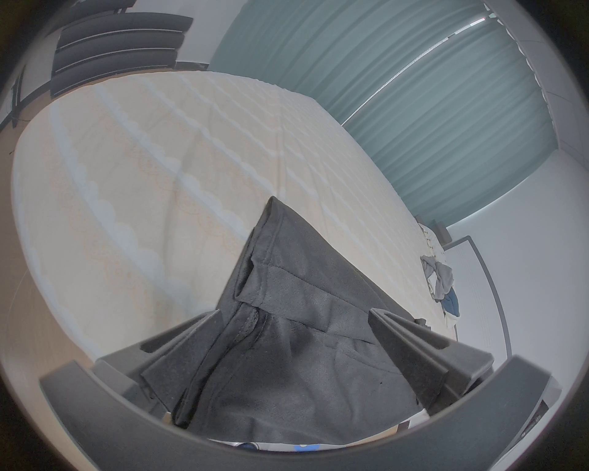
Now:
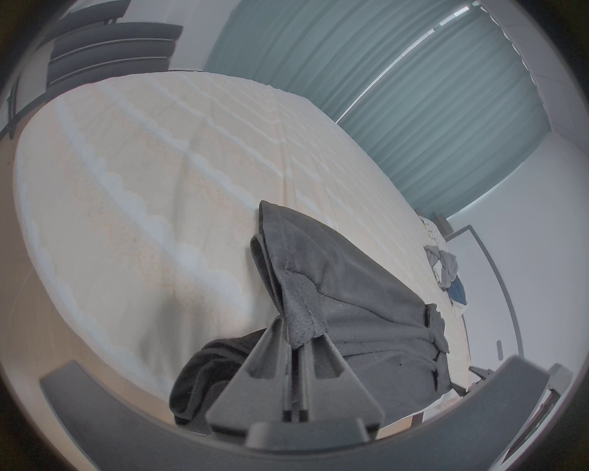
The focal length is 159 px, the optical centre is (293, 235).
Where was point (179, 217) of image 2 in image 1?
[169, 250]
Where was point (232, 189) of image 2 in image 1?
[222, 214]
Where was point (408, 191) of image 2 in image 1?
[409, 198]
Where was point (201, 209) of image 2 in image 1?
[190, 240]
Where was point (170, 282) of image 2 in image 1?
[163, 314]
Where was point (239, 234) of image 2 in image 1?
[227, 264]
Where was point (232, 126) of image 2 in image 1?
[228, 137]
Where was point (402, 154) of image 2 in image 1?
[406, 160]
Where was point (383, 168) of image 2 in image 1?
[386, 173]
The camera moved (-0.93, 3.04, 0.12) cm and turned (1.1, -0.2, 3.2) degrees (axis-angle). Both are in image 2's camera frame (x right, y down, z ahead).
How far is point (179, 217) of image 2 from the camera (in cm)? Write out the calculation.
Same point in image 1: (169, 250)
Lens distortion: too large to triangulate
Depth by eye ≈ 9.7 cm
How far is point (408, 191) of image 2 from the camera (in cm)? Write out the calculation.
Same point in image 1: (409, 198)
Lens distortion: too large to triangulate
Depth by eye ≈ 148.7 cm
